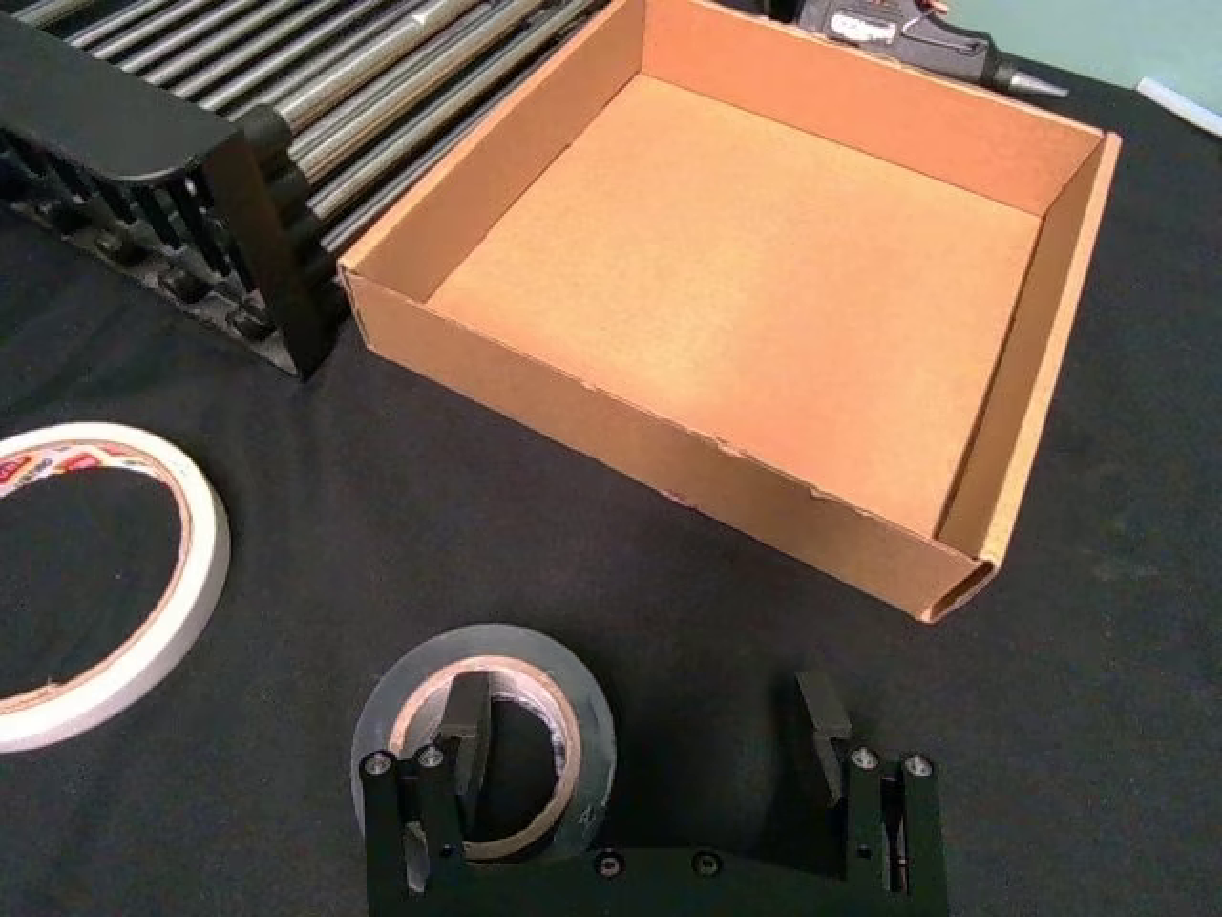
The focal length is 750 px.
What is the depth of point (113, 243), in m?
0.26
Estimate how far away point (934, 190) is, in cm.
31.1
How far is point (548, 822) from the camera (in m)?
0.16
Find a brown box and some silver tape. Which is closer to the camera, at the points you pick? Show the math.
Brown box: pixel (726, 308), depth ≈ 27.0 cm
Silver tape: pixel (585, 711), depth ≈ 17.6 cm
Compare the depths: 17.6 < 27.0
Closer: silver tape
